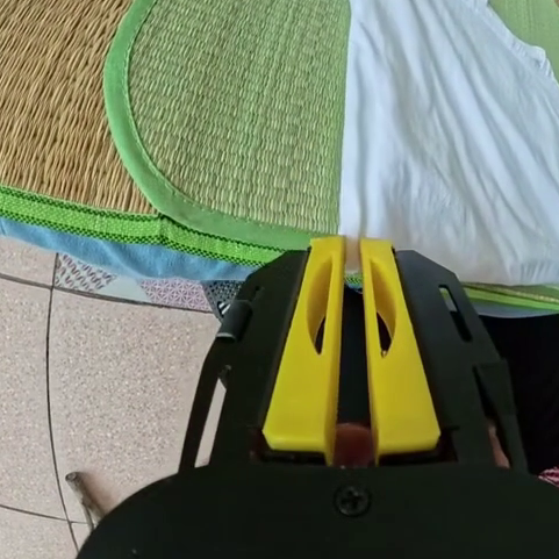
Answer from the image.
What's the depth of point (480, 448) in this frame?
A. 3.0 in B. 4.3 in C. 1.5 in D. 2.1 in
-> D
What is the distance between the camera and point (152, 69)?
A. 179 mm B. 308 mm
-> A
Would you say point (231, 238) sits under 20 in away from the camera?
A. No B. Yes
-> B
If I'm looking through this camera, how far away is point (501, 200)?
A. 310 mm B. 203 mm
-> A
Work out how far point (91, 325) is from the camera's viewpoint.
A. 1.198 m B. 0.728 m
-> B
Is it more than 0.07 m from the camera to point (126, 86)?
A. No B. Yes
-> B
